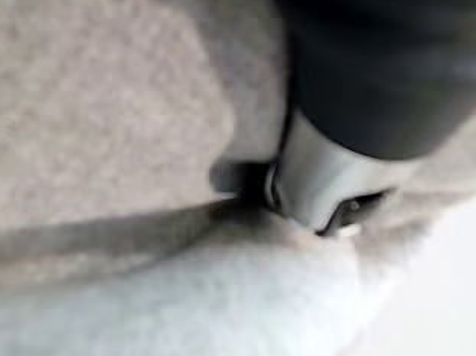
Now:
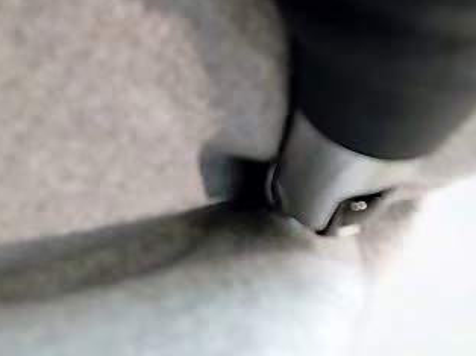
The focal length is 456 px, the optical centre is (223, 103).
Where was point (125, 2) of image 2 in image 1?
moved
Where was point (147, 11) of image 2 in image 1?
moved
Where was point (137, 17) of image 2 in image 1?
moved
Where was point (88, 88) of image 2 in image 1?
moved
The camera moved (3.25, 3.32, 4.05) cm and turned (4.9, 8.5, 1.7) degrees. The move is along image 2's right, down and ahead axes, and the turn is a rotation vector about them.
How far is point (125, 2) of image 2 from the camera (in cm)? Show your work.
In image 1: it moved, so can't triangulate
Estimated depth: about 6.7 cm
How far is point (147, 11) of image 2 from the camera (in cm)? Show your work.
In image 1: it moved, so can't triangulate
Estimated depth: about 6.8 cm
